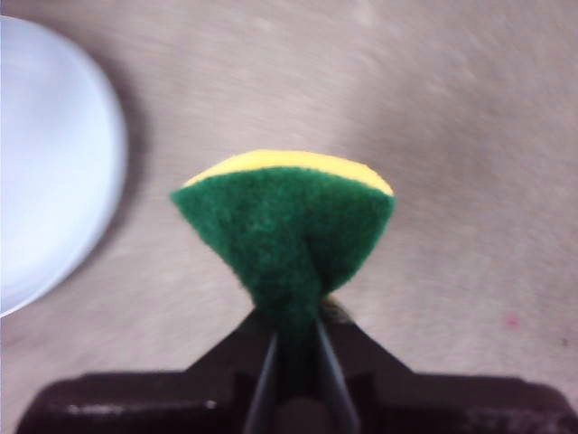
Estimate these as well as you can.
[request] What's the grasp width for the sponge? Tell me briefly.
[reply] About 1.8 inches across.
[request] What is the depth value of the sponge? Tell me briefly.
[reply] Roughly 3.9 inches from the viewpoint.
